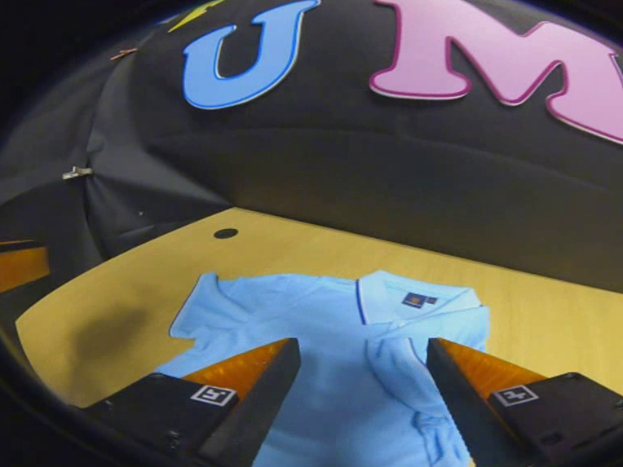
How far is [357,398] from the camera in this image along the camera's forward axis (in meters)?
0.191

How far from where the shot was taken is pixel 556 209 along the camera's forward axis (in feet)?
0.717

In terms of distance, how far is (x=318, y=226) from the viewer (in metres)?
0.554

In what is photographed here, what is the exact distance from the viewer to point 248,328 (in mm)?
289

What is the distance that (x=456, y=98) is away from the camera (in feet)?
0.731

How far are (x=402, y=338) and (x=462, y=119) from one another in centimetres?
32.7

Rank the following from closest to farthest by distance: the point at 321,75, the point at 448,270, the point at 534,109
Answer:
the point at 534,109
the point at 321,75
the point at 448,270

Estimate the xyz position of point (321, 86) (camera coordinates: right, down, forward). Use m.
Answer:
(-0.001, -0.259, 0.312)

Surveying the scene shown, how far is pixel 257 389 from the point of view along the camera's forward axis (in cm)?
8.3

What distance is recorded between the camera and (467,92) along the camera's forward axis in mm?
206

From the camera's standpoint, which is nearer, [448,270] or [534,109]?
[534,109]

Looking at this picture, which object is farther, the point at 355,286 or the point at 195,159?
the point at 195,159

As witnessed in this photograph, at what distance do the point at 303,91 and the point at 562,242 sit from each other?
0.513 meters

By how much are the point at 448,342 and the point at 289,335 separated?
0.207 metres

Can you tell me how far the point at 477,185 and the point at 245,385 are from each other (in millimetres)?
371

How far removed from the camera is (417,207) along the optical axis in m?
0.377

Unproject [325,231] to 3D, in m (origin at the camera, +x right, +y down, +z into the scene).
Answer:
(0.030, -0.006, 0.536)

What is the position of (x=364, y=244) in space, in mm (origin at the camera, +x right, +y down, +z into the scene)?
(102, 23, 475)

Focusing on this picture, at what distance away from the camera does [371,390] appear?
198mm

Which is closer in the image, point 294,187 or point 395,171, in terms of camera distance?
point 395,171

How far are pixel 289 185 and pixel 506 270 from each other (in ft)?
1.585

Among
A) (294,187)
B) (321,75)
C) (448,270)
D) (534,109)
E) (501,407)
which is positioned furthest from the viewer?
(294,187)

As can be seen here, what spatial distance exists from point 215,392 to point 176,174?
0.666m
